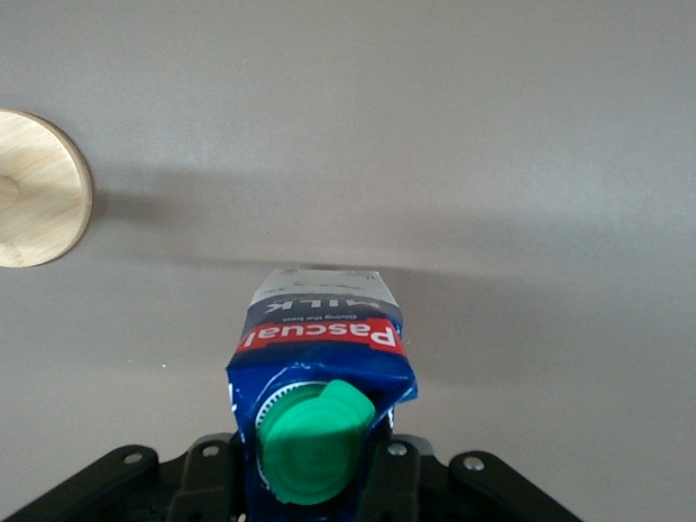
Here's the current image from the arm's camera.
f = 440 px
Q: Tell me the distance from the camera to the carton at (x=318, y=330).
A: 152 mm
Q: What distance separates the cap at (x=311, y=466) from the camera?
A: 115 mm
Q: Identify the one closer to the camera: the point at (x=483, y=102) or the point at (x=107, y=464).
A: the point at (x=107, y=464)
